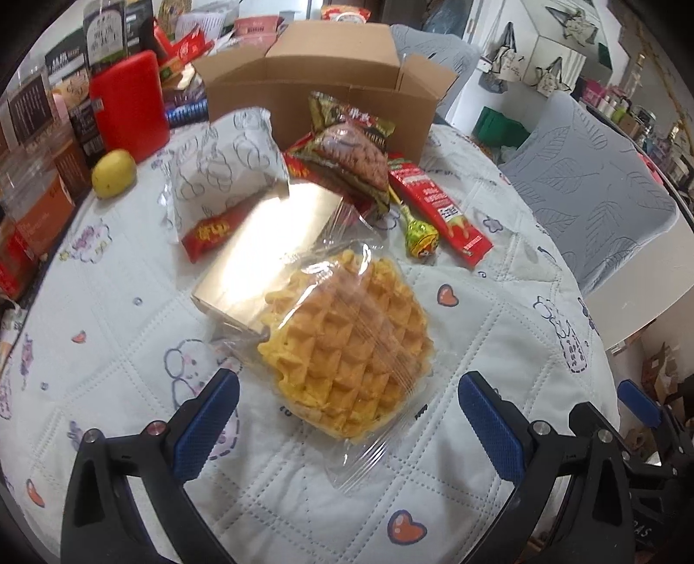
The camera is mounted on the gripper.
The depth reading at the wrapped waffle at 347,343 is 4.3 inches.
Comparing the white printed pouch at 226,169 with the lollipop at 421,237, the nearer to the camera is the white printed pouch.
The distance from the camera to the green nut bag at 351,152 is 6.3 inches.
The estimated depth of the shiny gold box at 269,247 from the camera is 5.4 inches.
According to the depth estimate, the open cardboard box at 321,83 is 7.1 inches from the camera.
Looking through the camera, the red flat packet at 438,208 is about 8.2 inches away.
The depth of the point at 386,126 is 8.2 inches.
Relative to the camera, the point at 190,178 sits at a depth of 5.2 inches.
